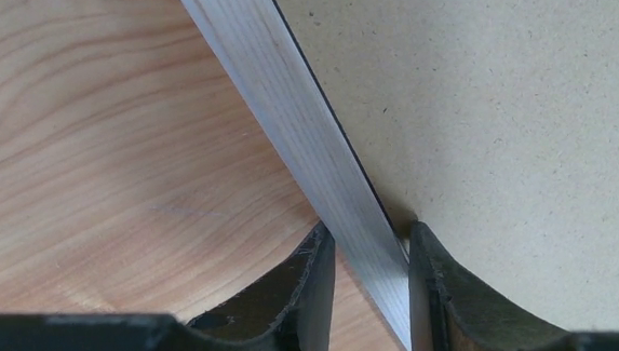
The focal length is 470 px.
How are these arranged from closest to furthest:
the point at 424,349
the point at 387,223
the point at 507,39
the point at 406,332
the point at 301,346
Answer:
the point at 301,346, the point at 424,349, the point at 507,39, the point at 387,223, the point at 406,332

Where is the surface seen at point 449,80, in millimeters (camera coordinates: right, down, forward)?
(38, -26, 122)

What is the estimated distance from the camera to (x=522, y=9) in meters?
0.114

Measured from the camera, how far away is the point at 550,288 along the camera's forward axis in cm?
17.7

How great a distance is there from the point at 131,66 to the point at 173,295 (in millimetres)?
78

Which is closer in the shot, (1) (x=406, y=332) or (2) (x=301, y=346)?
(2) (x=301, y=346)

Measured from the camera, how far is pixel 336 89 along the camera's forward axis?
11.9 centimetres

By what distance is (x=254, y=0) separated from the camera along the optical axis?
10.2 cm

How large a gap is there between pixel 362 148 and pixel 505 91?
44 millimetres

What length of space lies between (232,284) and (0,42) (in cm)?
9.2

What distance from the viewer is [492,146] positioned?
0.444 feet

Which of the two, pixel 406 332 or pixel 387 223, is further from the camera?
pixel 406 332

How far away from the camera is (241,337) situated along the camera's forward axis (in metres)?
0.067

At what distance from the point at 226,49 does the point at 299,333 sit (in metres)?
0.064

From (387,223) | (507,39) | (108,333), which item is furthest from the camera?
(387,223)

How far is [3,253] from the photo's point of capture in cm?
14.2

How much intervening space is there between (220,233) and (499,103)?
0.093 meters

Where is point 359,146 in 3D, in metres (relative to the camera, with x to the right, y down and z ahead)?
(0.014, -0.008, 0.129)

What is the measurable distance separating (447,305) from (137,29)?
0.300 feet

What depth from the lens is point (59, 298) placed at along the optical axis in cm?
15.4

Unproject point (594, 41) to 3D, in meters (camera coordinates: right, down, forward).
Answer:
(0.081, -0.038, 0.122)

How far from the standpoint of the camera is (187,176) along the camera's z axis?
137 mm
